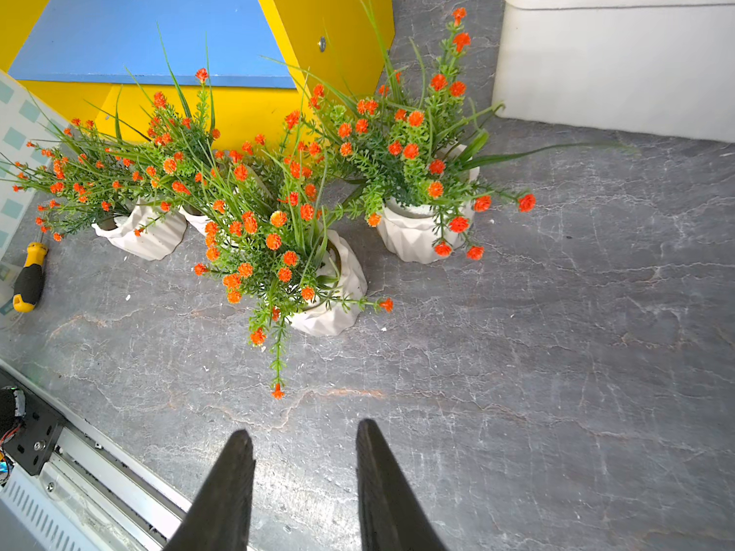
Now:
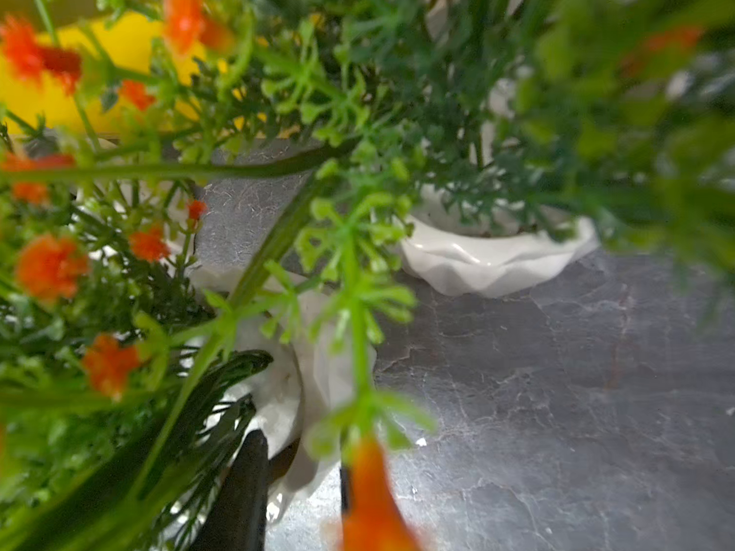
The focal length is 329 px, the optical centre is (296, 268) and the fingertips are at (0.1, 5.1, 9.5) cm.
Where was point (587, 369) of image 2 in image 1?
[461, 298]
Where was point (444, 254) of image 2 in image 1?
[398, 224]
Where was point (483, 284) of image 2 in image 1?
[412, 240]
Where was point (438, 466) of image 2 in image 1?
[390, 340]
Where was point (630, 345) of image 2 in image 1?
[479, 288]
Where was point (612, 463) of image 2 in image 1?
[465, 337]
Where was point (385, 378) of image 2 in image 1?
[371, 299]
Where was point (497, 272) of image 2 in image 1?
[417, 233]
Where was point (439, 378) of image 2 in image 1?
[396, 299]
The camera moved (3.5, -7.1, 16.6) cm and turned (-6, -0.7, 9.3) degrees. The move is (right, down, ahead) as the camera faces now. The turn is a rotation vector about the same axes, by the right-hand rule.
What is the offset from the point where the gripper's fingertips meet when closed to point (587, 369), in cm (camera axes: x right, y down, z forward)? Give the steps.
In image 1: (461, 298)
Lens distortion: small
Corrected for the turn = (461, 298) rotated by (6, 0.7, -9.3) degrees = (466, 236)
Shift in y = 236 − 369 = -133 px
Pixels from centre = 236 − 268 = -32 px
Depth = (focal length × move down − pixels from centre × move ahead) / shift = (329 × (-7.1) − (-32) × 16.6) / (-133) = (-2335.9 − (-531.2)) / (-133) = -1804.7 / (-133) = 13.6 cm
Right of the camera ≈ 12.0 cm
Down from the camera ≈ 3.9 cm
From the fingertips = (right, down, depth) − fingertips = (12.0, 3.9, 13.6) − (0.1, 5.1, 9.5) = (11.9, -1.2, 4.1) cm
Is that point where the fingertips would close? no
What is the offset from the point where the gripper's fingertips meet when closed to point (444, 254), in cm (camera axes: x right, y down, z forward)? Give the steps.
In image 1: (398, 224)
Lens distortion: small, but non-square pixels can throw off triangulation
Depth ≈ 9.6 cm
Right of the camera = (x − centre x) × depth / focal length = (444 − 296) × 9.6 / 329 = 4.3 cm
Down from the camera = (y − centre y) × depth / focal length = (254 − 268) × 9.6 / 329 = -0.4 cm
From the fingertips = (right, down, depth) − fingertips = (4.3, -0.4, 9.6) − (0.1, 5.1, 9.5) = (4.2, -5.5, 0.1) cm
Is that point where the fingertips would close? no
